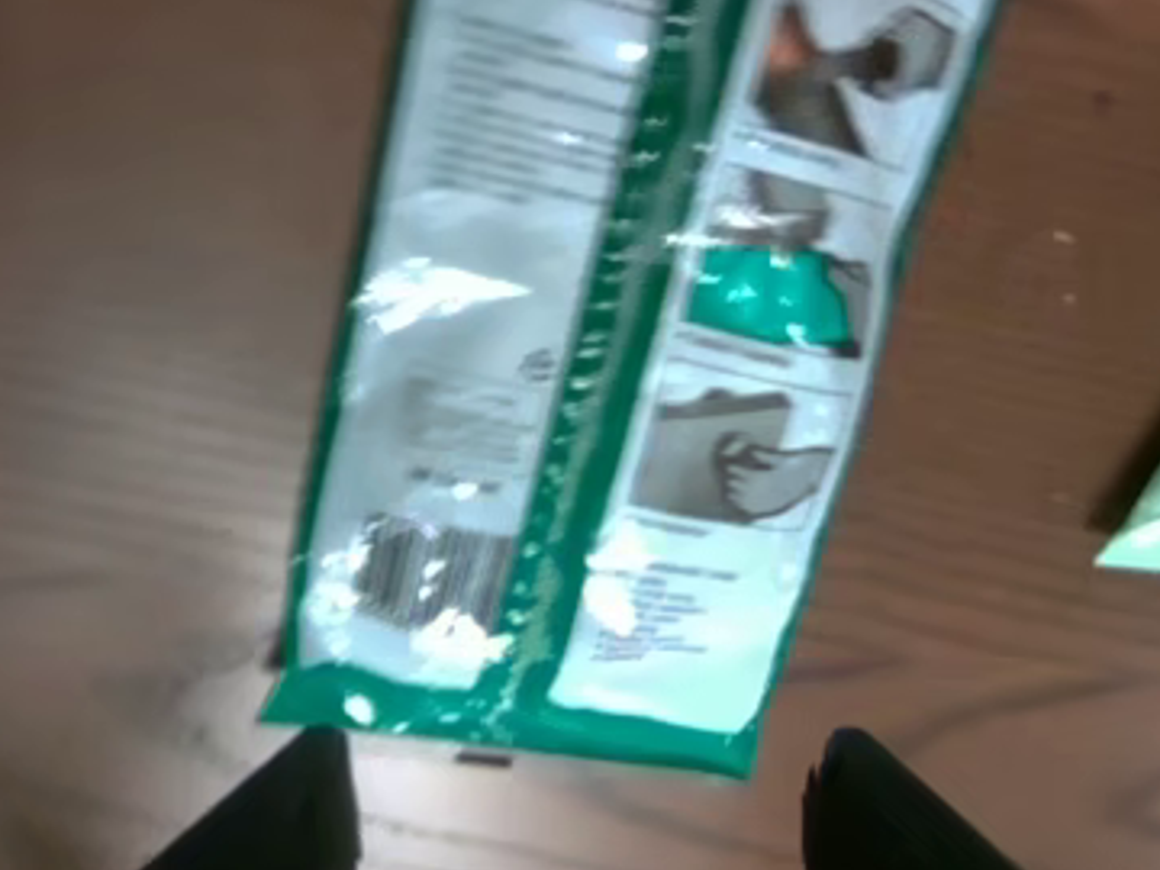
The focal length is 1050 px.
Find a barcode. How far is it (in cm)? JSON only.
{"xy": [430, 571], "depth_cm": 26.1}
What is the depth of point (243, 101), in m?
0.23
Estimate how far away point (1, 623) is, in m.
0.26
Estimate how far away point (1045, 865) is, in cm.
34.5
